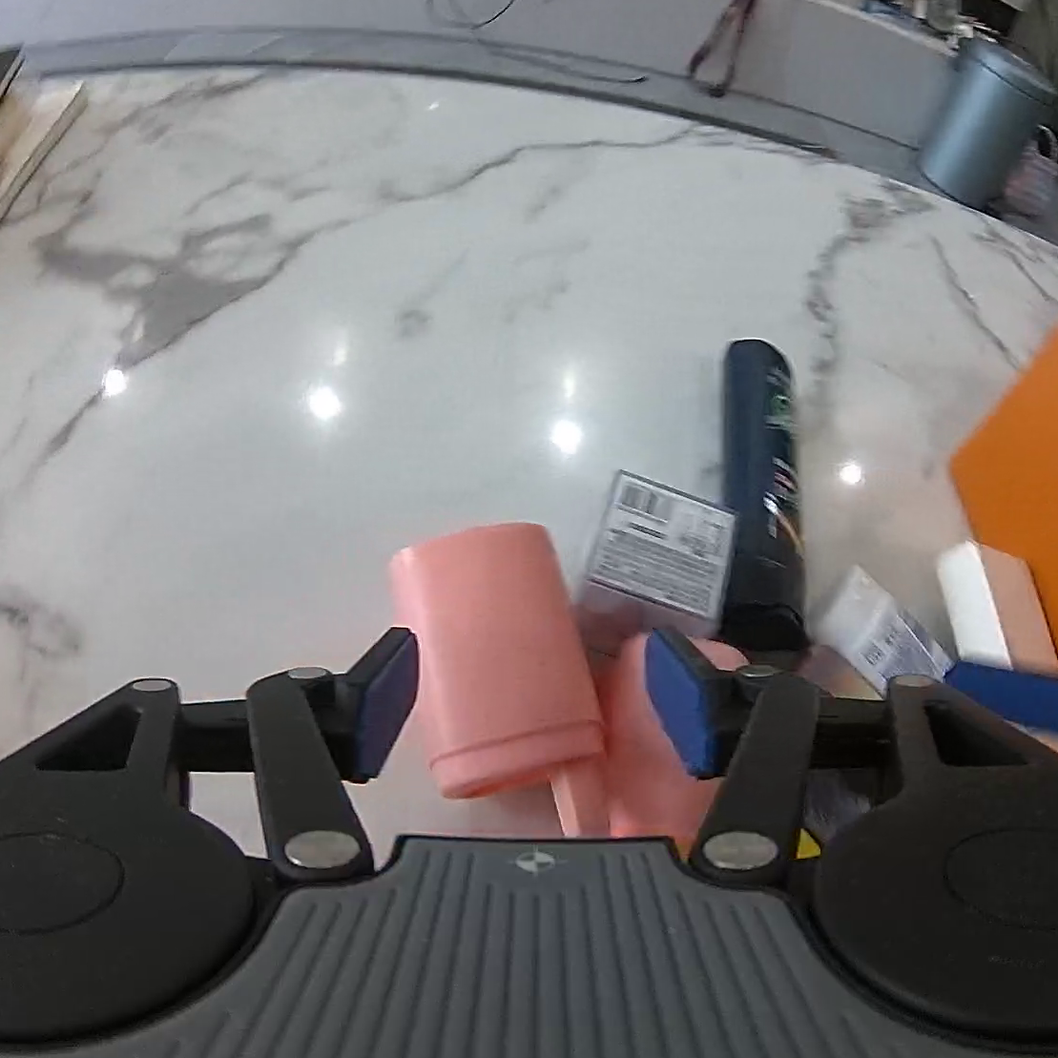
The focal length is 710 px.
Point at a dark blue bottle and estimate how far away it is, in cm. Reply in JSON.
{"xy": [765, 493], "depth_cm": 26.3}
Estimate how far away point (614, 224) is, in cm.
40.8
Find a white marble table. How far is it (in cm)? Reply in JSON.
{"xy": [360, 294], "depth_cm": 34.1}
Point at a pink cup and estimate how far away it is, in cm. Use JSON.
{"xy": [491, 648], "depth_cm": 19.4}
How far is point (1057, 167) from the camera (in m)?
1.440
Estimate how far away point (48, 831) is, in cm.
5.3
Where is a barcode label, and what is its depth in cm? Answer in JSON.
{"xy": [659, 542], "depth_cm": 22.9}
